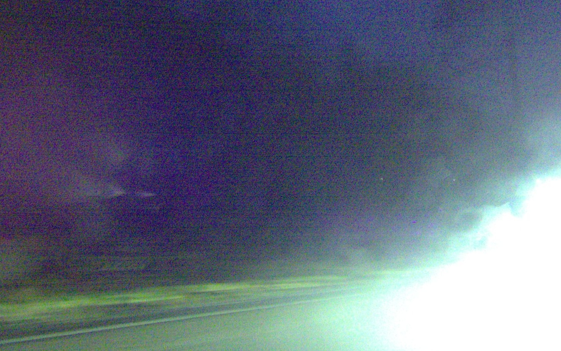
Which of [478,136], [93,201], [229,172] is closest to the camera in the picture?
[93,201]

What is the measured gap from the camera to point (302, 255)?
11.4m

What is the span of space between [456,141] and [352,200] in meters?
7.01

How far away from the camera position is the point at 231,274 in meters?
9.48

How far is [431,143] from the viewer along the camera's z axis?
668 inches

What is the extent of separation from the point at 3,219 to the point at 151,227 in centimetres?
310

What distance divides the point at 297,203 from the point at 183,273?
5.75 metres

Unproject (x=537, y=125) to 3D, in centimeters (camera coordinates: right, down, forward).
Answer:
(2072, -386, 3284)

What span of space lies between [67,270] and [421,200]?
14.4 m

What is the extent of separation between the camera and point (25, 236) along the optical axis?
339 inches

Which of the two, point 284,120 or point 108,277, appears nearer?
point 108,277

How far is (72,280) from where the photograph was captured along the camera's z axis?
8010mm

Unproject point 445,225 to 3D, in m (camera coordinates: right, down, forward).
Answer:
(6.66, 1.93, 16.19)

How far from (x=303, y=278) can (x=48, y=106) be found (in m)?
6.80

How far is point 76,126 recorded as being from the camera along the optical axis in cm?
983

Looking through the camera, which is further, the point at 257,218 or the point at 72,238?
the point at 257,218

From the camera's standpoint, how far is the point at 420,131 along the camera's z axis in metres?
17.8

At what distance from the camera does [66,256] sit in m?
8.58

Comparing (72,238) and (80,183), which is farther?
(80,183)

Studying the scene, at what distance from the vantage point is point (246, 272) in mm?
9730

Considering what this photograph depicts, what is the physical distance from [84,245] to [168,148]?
5422mm

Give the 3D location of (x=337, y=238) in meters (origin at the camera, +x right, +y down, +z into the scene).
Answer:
(1.83, 1.91, 12.88)

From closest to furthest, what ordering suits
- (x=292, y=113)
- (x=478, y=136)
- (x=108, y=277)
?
(x=108, y=277), (x=292, y=113), (x=478, y=136)
